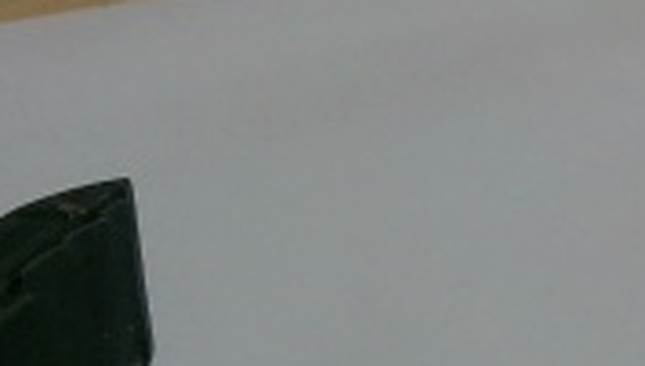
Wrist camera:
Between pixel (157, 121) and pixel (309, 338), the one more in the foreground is pixel (309, 338).
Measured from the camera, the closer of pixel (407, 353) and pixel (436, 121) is pixel (407, 353).
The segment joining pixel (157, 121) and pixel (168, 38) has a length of 7.7 centimetres.
